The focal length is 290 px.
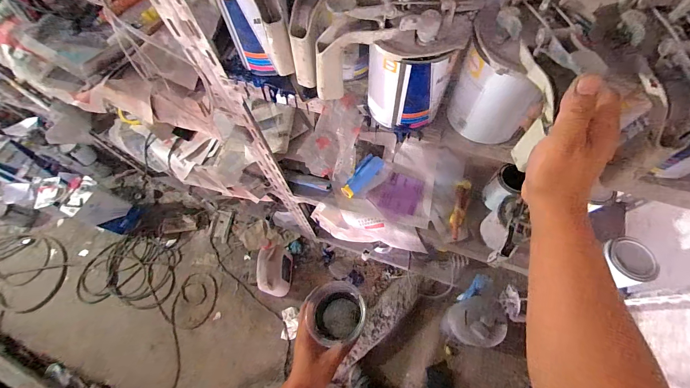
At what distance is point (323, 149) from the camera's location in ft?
1.47

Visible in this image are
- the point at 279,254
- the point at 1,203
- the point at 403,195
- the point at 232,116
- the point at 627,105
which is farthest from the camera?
the point at 1,203

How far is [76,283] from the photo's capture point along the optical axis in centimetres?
147.5

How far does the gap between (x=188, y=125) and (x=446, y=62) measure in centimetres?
65.6

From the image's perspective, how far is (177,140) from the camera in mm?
1087

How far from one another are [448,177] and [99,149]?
1.92 metres

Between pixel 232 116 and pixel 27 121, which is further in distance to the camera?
pixel 27 121

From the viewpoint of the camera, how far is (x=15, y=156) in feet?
5.33

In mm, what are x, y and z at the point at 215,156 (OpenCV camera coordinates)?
(-440, -129, 999)

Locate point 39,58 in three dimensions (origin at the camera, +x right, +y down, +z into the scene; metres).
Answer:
(-0.670, -0.297, 0.643)

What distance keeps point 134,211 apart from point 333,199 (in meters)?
1.32

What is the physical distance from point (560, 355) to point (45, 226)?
226.0cm

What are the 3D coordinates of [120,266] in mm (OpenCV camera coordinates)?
(-1175, 380, 1537)

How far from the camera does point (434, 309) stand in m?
1.33

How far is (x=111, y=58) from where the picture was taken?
573 millimetres

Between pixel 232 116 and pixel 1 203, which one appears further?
pixel 1 203

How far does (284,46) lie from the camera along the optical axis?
0.38 meters

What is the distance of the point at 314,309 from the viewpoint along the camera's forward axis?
0.46m

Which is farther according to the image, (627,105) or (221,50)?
(221,50)

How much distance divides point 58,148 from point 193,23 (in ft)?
5.22

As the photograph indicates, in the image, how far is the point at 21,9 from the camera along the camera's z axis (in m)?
0.65

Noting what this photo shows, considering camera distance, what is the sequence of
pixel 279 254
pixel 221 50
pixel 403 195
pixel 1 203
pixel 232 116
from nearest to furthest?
pixel 221 50 < pixel 232 116 < pixel 403 195 < pixel 279 254 < pixel 1 203

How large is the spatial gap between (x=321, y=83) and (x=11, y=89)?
1.75m
